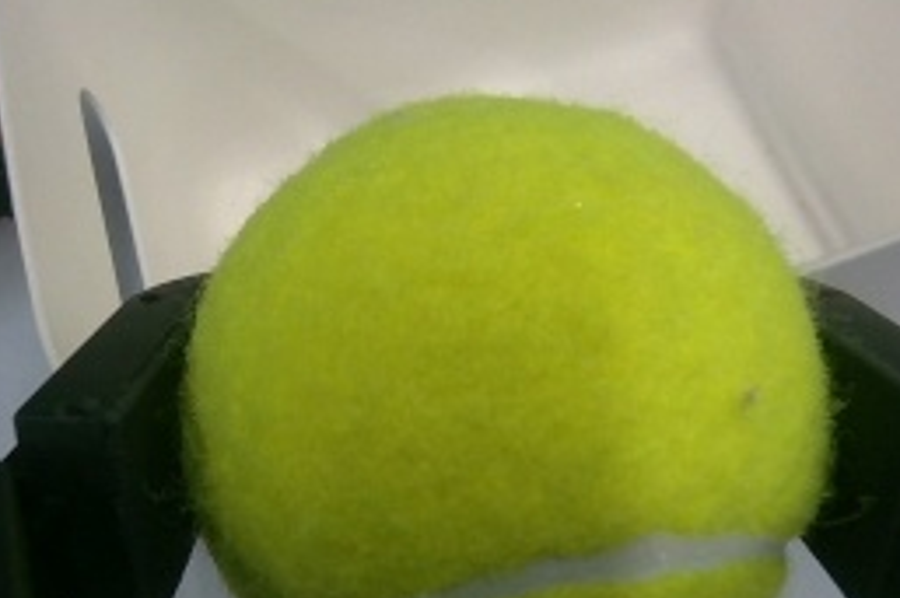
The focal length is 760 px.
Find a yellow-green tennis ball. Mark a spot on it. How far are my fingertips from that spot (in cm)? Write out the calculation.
Where the fingertips would meet: at (486, 383), depth ≈ 11.2 cm
Yellow-green tennis ball: at (506, 417), depth ≈ 6.3 cm
Forward = object depth - fingertip depth = 6.3 - 11.2 = -4.9 cm
Right of the fingertips ≈ -0.2 cm
Down from the fingertips ≈ 0.0 cm
Distance = sqrt(forward^2 + right^2 + down^2) = sqrt((-4.9)^2 + (-0.2)^2 + 0.0^2) = 4.9 cm
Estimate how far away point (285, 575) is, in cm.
7.0
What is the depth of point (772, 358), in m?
0.071
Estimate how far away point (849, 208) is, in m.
0.295
